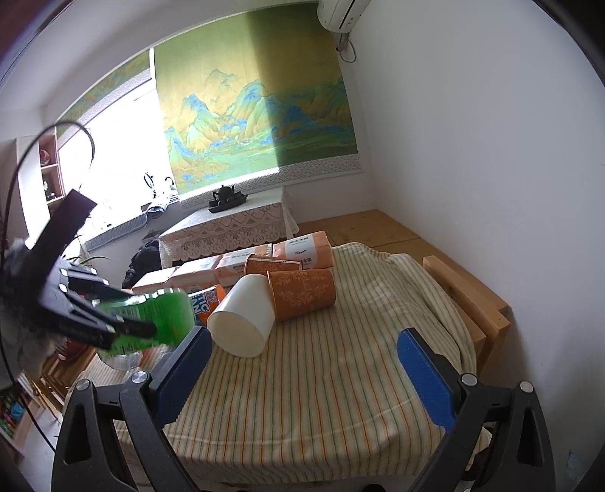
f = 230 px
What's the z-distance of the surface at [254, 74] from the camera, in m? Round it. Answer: The depth is 1.3 meters.
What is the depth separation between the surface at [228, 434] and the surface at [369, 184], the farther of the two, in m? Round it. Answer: Something like 1.6 meters.
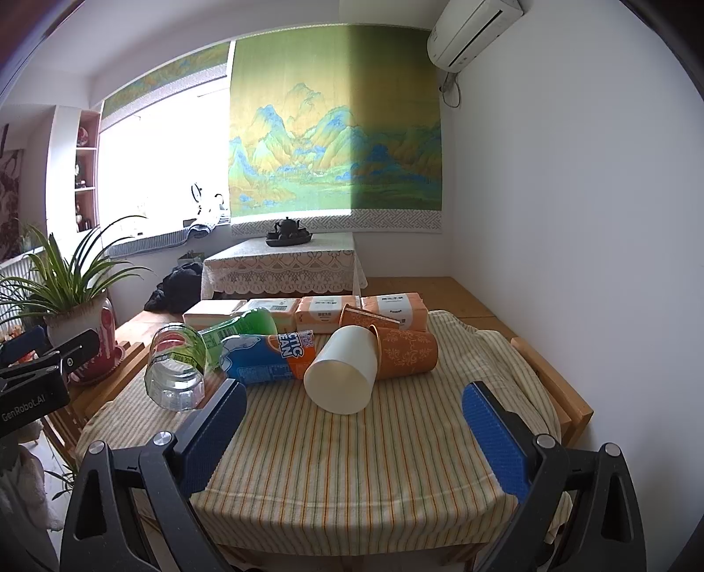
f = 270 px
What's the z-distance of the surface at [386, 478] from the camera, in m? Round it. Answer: The depth is 0.2 meters.
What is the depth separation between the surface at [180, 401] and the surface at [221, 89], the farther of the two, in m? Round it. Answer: Something like 1.6 meters.
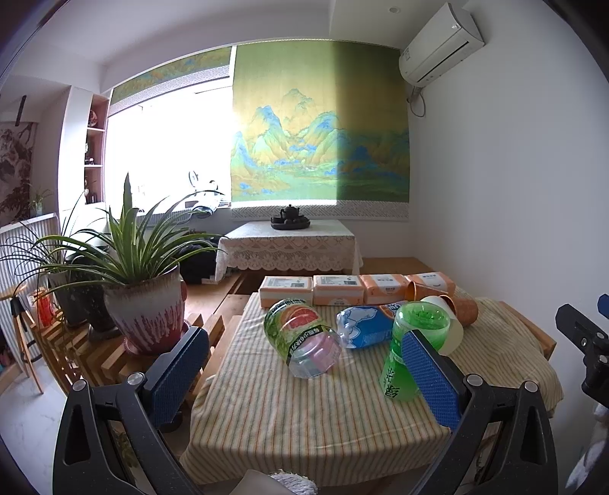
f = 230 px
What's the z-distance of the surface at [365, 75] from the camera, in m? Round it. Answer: The depth is 1.5 meters.
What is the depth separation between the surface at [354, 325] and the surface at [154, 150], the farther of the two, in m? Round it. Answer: Something like 1.9 meters.
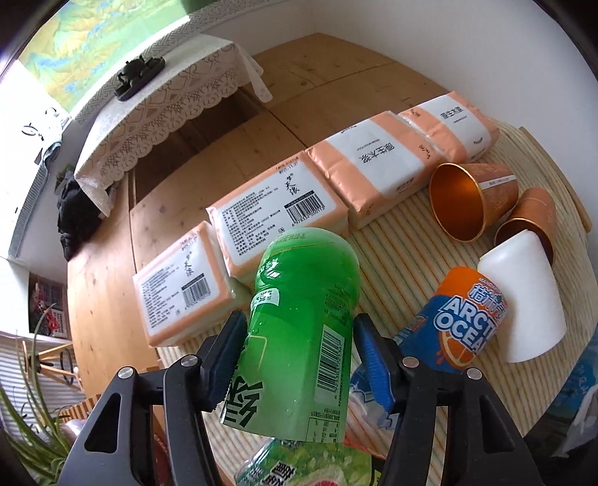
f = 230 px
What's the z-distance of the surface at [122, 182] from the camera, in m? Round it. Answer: The depth is 0.9 meters.
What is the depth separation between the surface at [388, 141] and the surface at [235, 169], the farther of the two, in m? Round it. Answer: Something like 0.5 meters.
